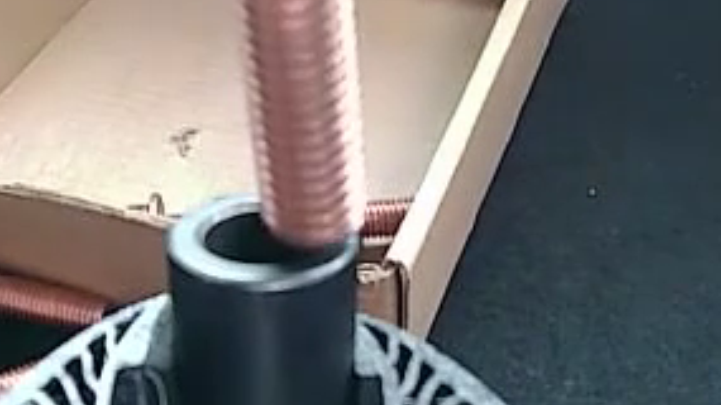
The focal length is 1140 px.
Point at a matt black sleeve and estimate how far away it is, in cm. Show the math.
Location: (259, 365)
Endpoints: (173, 389), (355, 389)
Span in pixels = 355 - 173 = 182 px
Physical span ~ 1.9 cm
Depth = focal length * physical span / span in pixels = 1140 * 1.9 / 182 = 11.9 cm
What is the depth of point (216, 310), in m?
0.113
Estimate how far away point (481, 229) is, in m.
0.312
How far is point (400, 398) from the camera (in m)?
0.115
